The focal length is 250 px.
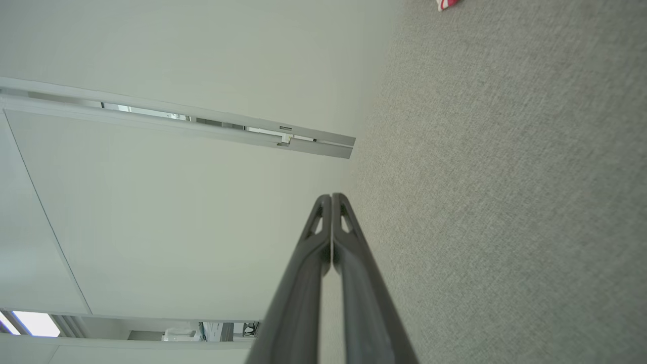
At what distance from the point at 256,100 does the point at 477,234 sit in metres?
0.661

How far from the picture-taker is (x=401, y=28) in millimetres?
329

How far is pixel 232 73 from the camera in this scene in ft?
2.138

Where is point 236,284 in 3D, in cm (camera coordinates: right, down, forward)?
(-38.9, 45.2, 109.3)

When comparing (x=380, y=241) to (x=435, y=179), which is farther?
(x=380, y=241)

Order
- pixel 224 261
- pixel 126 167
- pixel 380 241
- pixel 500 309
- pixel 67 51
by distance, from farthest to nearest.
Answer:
1. pixel 224 261
2. pixel 126 167
3. pixel 67 51
4. pixel 380 241
5. pixel 500 309

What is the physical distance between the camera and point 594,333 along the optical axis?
0.338ft

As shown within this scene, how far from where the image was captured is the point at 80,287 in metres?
1.017

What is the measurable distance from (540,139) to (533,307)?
9.0cm

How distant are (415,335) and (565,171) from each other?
0.167 metres

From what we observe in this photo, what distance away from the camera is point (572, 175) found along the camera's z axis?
0.384 ft

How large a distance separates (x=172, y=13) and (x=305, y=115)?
39.7 cm

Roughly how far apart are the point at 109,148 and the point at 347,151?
2.358ft

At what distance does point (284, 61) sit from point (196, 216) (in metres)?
0.607

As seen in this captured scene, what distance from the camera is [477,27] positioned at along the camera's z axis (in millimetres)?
185

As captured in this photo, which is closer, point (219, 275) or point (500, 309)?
point (500, 309)

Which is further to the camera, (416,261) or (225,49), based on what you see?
(225,49)

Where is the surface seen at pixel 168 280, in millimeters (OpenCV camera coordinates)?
(-659, 416, 1038)

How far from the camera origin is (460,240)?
0.176 metres

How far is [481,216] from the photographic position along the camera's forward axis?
6.40 inches

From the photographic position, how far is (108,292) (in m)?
1.045

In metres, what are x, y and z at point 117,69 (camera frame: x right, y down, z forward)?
(-0.530, -0.288, 0.615)

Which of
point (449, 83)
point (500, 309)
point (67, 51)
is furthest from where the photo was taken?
point (67, 51)
